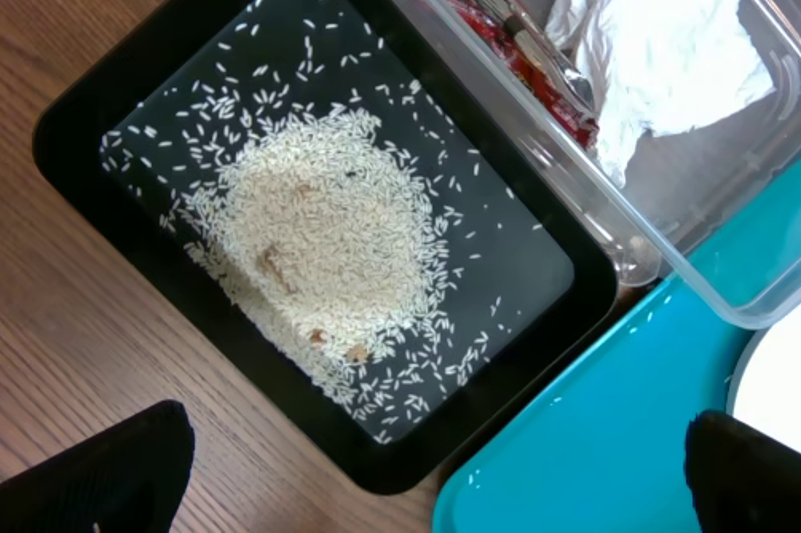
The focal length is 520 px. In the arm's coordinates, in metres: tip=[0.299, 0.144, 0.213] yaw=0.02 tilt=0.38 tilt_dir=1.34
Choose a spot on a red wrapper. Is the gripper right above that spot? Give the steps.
Red wrapper: pixel (580, 126)
Where the gripper would land: (403, 272)
Gap right in the image ~ 0.092 m
Gap up in the image ~ 0.082 m
Image right, in the arm's axes = (cos(yaw), sin(yaw)) = (cos(0.02), sin(0.02)) = (1.000, 0.020)
Image up, in the arm's axes = (-sin(yaw), cos(yaw)) = (-0.020, 1.000)
Move = gap right * image right + gap up * image up = 0.092 * (1.000, 0.020) + 0.082 * (-0.020, 1.000) = (0.090, 0.084) m
Target = tip + move = (0.299, 0.144) + (0.090, 0.084) = (0.389, 0.228) m
Length of the move = sqrt(0.090**2 + 0.084**2) = 0.123 m
Lined up (within 0.02 m)? 0.123 >= 0.02, so no
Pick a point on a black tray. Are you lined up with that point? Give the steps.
Black tray: pixel (130, 75)
Where the gripper would land: (403, 272)
Gap right in the image ~ -0.145 m
Gap up in the image ~ 0.107 m
Image right, in the arm's axes = (cos(yaw), sin(yaw)) = (cos(0.02), sin(0.02)) = (1.000, 0.020)
Image up, in the arm's axes = (-sin(yaw), cos(yaw)) = (-0.020, 1.000)
Move = gap right * image right + gap up * image up = -0.145 * (1.000, 0.020) + 0.107 * (-0.020, 1.000) = (-0.147, 0.104) m
Target = tip + move = (0.299, 0.144) + (-0.147, 0.104) = (0.152, 0.248) m
Length of the move = sqrt((-0.147)**2 + 0.104**2) = 0.180 m
Lined up (within 0.02 m)? 0.180 >= 0.02, so no
